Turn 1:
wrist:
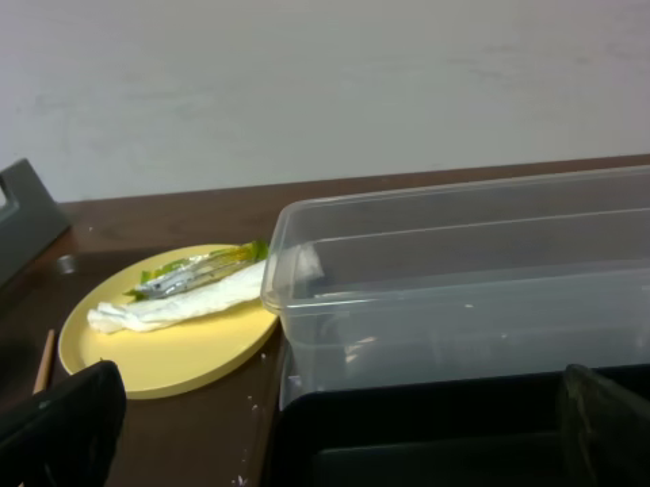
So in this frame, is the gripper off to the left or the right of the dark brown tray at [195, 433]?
right

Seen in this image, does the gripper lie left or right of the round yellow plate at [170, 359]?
right

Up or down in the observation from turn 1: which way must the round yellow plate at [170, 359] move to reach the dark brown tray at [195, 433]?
down

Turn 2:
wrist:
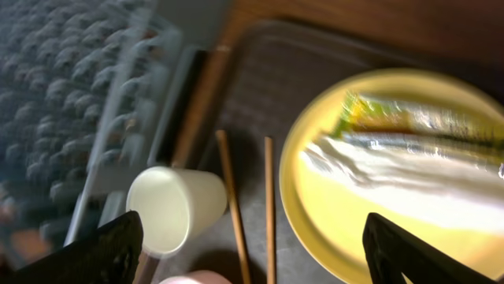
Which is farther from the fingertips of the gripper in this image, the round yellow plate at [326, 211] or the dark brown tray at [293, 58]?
the dark brown tray

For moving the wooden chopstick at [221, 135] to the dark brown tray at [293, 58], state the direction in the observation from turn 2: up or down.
up

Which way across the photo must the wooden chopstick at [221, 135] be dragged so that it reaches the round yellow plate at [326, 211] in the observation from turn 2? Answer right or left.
right

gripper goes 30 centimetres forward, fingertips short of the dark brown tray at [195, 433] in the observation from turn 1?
no

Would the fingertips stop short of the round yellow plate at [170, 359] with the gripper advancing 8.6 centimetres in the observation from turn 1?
yes

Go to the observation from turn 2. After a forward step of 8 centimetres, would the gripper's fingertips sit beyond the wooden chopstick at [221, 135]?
no

